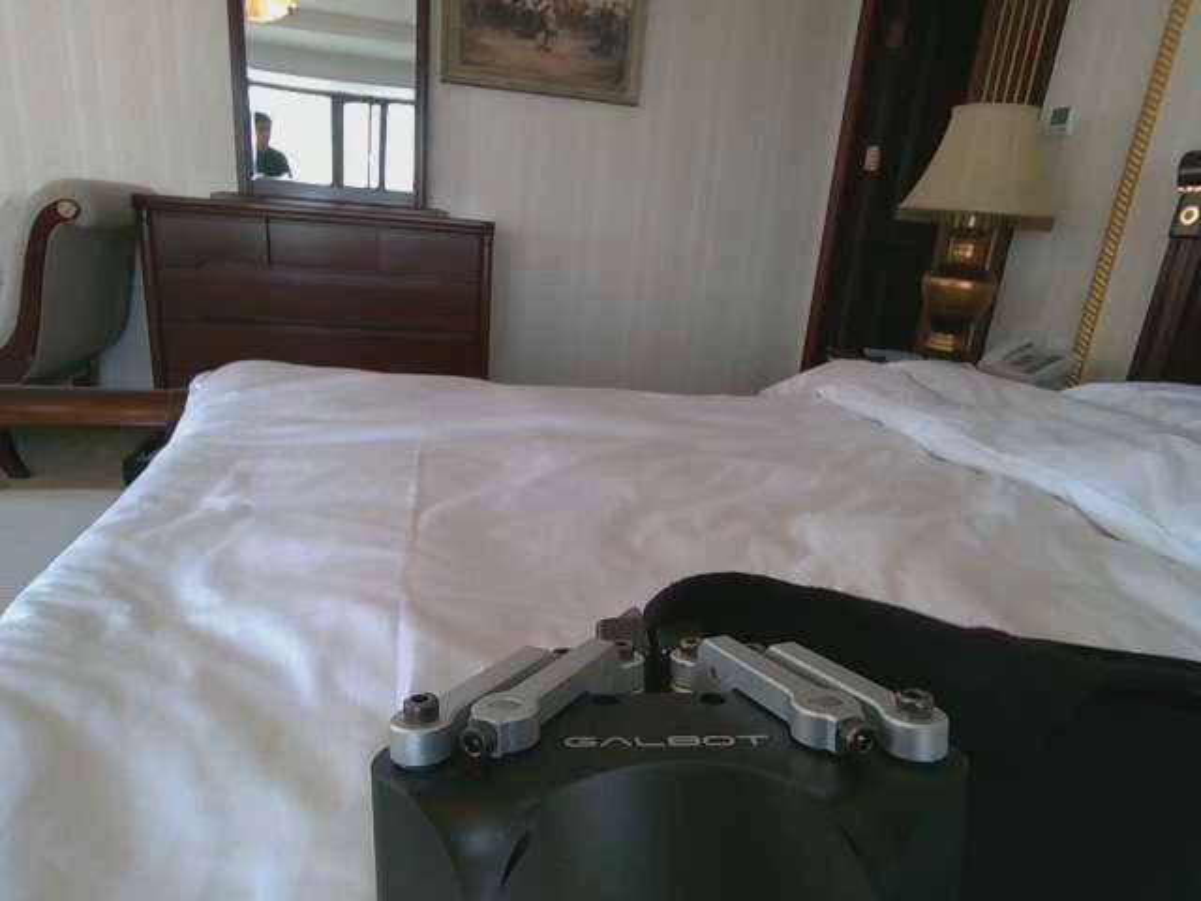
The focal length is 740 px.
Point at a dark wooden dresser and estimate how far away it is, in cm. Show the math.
Position in the image: (319, 291)
Opposite edges: (146, 286), (491, 276)
Span in the image = √((491 − 146)² + (286 − 276)²) = 345 px
Actual span ≈ 113.0 cm
Distance = focal length × actual span / span in the image = 740 × 113.0 / 345 = 242.4 cm
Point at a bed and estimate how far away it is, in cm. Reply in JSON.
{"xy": [432, 507], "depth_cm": 71.8}
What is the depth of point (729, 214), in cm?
329.0
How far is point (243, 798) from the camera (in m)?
0.368
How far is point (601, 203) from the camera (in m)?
3.138
